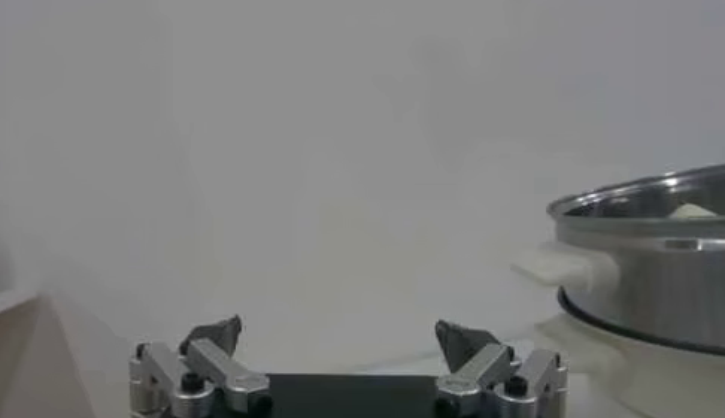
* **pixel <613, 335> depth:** 325 mm
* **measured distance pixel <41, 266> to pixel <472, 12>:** 693 mm
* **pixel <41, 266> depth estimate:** 657 mm
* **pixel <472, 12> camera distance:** 667 mm
